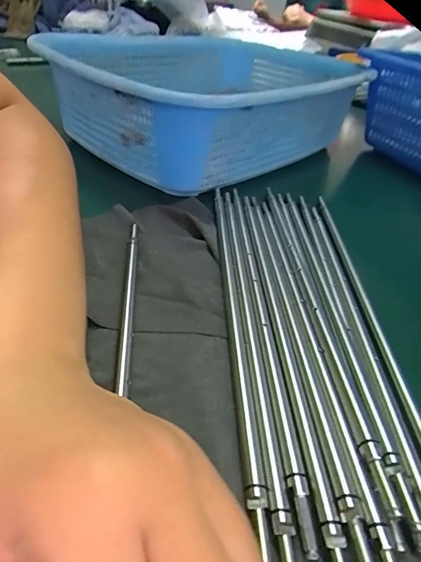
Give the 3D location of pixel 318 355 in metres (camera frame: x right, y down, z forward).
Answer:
(0.055, 0.038, 0.199)

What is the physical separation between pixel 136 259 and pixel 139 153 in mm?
120

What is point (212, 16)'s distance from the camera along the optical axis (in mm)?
886

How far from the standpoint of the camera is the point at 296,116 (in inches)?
14.00

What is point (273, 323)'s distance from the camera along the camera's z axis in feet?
0.710

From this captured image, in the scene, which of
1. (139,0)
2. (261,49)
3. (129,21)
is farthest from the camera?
(139,0)

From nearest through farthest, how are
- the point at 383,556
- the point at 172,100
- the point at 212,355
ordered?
the point at 383,556, the point at 212,355, the point at 172,100

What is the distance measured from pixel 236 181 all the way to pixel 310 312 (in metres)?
0.185

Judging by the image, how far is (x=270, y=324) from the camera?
0.707ft

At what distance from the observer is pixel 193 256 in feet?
0.874

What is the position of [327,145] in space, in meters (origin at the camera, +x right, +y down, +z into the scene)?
(0.142, -0.165, 0.476)

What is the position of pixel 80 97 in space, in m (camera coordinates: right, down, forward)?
(-0.112, -0.157, 0.335)

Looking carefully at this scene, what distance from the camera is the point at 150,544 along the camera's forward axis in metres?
0.088

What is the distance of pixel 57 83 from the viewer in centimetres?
36.1

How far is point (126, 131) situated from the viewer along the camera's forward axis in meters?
0.318

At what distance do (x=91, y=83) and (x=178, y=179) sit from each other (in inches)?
3.92

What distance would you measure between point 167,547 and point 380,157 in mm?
484

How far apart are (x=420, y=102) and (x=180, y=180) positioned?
247mm

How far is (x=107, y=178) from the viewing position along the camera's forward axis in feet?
1.237

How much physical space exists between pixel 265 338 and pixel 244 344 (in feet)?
0.038

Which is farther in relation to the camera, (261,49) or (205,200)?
(261,49)

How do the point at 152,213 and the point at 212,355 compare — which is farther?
the point at 152,213
